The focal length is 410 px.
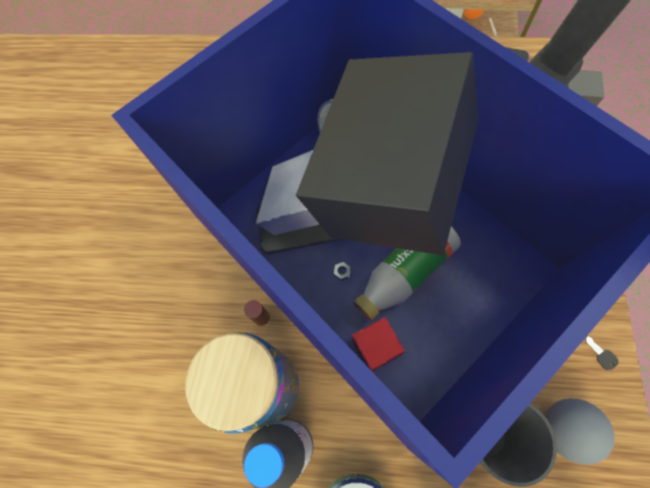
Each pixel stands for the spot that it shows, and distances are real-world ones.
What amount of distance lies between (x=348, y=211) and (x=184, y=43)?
0.55 metres

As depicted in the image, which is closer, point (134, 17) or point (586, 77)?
point (586, 77)

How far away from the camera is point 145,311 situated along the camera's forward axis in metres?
0.53

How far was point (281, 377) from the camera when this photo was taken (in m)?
0.37

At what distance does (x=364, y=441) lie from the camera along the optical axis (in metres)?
0.46

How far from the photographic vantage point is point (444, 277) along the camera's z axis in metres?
0.52

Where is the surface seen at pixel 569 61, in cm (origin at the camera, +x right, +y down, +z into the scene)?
(26.8, -20.0, 45.2)

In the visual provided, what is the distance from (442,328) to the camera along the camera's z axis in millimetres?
500

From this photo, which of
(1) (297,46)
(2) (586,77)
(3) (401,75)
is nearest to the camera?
(3) (401,75)

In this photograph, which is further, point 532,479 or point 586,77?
point 586,77

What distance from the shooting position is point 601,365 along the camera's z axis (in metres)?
0.48

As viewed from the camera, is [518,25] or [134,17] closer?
[518,25]

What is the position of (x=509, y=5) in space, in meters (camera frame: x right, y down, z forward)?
(0.660, -0.853, 1.476)

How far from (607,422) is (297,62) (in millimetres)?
505

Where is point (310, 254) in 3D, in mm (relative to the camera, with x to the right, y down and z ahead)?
(-19, 14, 544)

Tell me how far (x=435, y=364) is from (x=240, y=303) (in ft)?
0.82

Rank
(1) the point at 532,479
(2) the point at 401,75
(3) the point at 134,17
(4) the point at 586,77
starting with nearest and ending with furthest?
(2) the point at 401,75 → (1) the point at 532,479 → (4) the point at 586,77 → (3) the point at 134,17

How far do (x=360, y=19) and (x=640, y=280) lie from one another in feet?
4.21

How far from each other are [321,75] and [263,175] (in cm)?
15.6

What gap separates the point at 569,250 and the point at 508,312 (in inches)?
3.93

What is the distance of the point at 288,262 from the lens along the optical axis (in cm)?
54.1

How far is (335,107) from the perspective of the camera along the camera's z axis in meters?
0.35

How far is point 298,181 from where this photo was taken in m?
0.50
